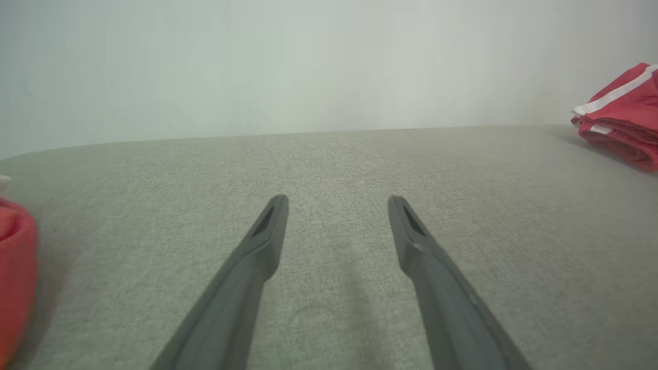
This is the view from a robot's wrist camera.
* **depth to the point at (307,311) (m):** 0.121
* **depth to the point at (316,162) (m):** 0.240
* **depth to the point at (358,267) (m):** 0.142
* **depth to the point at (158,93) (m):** 0.402
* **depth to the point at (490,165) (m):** 0.255
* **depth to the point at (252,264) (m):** 0.073
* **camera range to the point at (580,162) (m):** 0.283
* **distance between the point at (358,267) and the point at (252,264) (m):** 0.082
